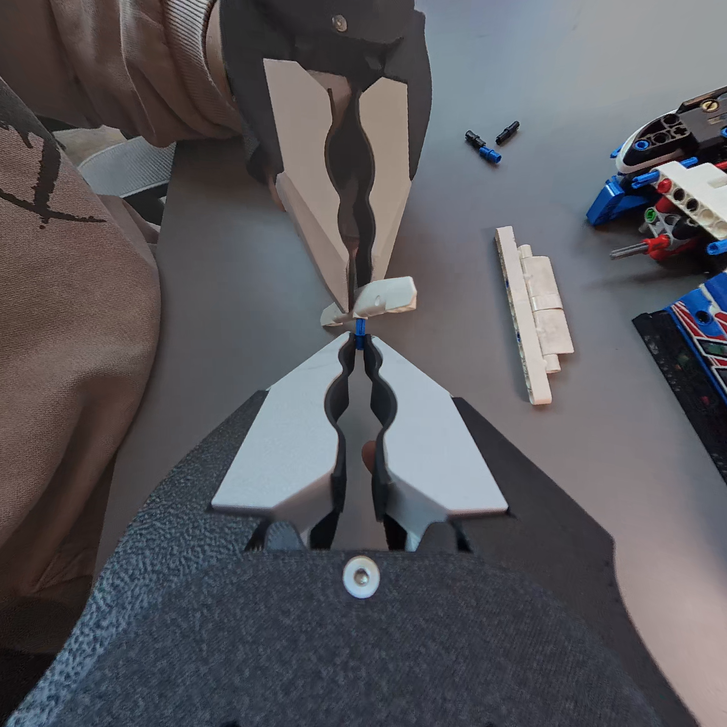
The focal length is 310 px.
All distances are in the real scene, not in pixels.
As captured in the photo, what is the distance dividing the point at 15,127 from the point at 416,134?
22.5 centimetres

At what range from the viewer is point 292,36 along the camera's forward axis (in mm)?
122

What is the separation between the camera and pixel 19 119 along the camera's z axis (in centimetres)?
17.5

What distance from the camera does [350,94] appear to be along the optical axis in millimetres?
148

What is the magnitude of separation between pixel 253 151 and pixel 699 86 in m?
0.259

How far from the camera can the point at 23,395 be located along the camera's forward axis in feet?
0.523

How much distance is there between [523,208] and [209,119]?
0.243 meters

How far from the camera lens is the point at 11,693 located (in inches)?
8.90

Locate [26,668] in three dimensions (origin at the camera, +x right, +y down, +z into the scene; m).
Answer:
(-0.252, 0.228, 0.228)

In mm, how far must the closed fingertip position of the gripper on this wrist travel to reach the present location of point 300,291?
74

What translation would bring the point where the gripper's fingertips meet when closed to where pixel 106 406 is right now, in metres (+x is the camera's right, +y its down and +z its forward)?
(-0.162, 0.042, 0.040)

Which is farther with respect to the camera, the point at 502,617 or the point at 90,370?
the point at 90,370

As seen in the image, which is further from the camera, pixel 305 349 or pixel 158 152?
pixel 158 152

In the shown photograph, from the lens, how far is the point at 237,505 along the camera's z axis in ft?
0.210

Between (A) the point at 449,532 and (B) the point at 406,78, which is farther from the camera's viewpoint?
(B) the point at 406,78

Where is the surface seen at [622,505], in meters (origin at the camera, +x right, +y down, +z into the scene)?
(0.115, 0.063, 0.135)

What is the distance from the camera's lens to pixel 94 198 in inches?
7.94

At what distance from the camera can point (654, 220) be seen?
0.492 ft

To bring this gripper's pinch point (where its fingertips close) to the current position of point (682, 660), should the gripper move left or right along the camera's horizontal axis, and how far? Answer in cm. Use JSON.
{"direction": "right", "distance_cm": 12.3}

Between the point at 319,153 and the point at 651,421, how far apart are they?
19.1cm

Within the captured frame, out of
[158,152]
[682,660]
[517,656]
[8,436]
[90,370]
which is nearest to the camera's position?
[517,656]

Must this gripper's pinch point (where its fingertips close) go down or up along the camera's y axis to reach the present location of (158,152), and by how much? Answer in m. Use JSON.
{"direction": "up", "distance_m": 0.238}

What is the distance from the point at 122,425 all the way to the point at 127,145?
0.400 metres

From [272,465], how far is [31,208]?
0.225 m

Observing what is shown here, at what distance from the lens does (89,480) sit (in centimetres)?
19.1

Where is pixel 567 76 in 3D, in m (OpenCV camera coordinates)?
(0.135, -0.189, 0.201)

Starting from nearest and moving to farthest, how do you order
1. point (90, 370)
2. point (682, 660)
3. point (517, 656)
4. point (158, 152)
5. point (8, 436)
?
point (517, 656) → point (682, 660) → point (8, 436) → point (90, 370) → point (158, 152)
